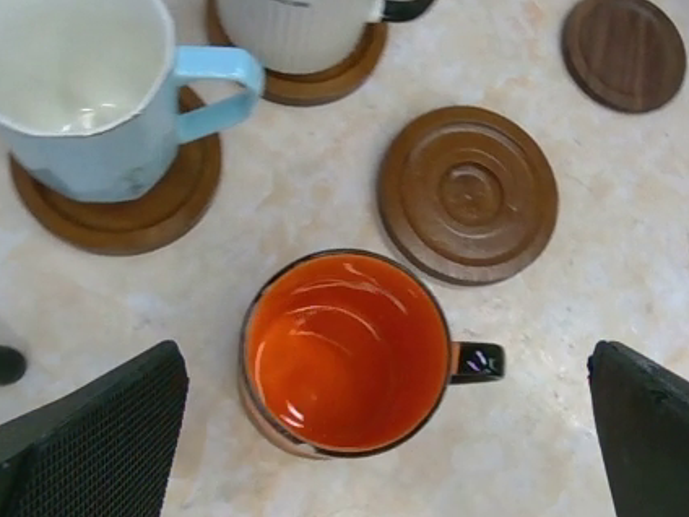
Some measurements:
Query: hmm, the white mug near x=72, y=65... left of my hand or right?
Result: left
Query: hmm, the dark coaster near x=468, y=184... left of my hand or right?
Result: right
Query: hmm, the orange mug near x=353, y=358... left of my hand or right?
Result: left
